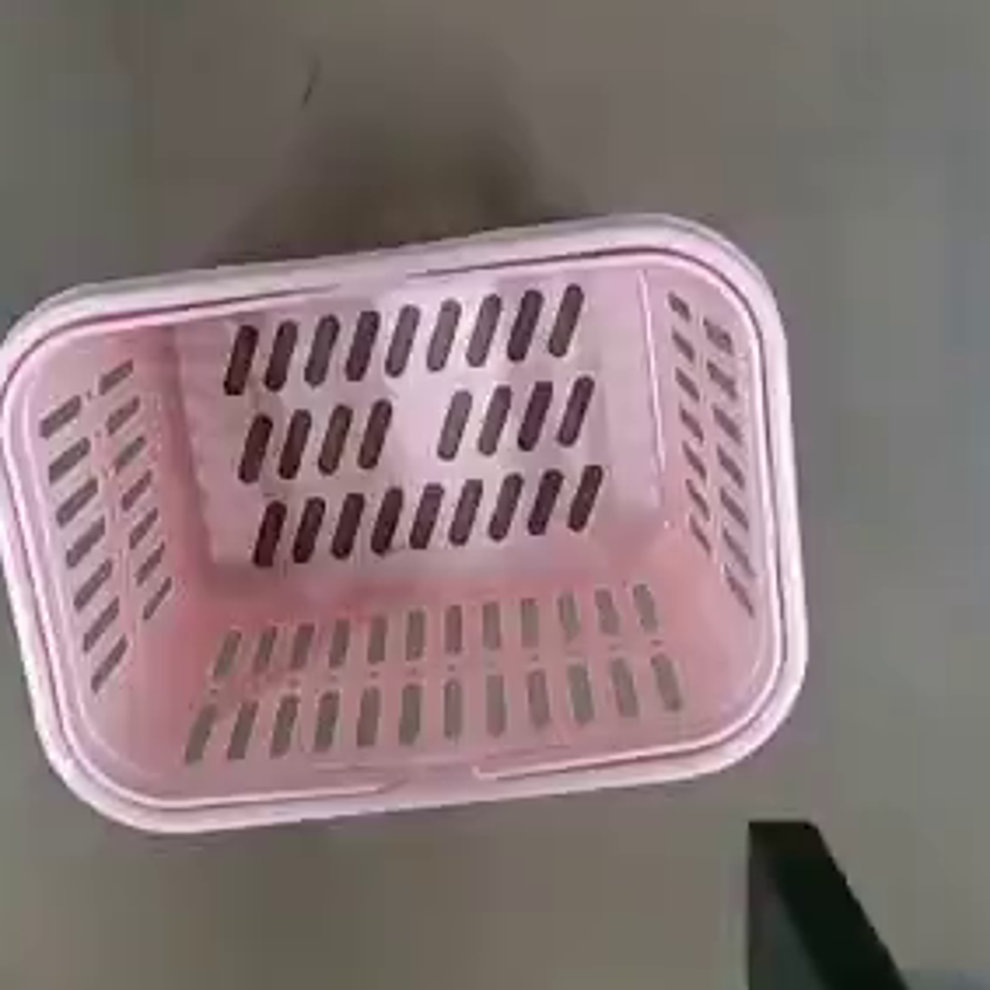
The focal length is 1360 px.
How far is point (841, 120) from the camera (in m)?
0.577
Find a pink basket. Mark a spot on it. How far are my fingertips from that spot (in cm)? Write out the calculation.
Where the fingertips would meet: pixel (371, 834), depth ≈ 15.6 cm
Pink basket: pixel (414, 526), depth ≈ 62.5 cm
Forward = object depth - fingertip depth = 62.5 - 15.6 = 46.9 cm
Right of the fingertips ≈ -0.6 cm
Down from the fingertips ≈ 2.2 cm
Straight-line distance = sqrt(forward^2 + right^2 + down^2) = sqrt(46.9^2 + (-0.6)^2 + 2.2^2) = 47.0 cm
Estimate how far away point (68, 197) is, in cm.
59.5
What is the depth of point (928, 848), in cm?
65.0
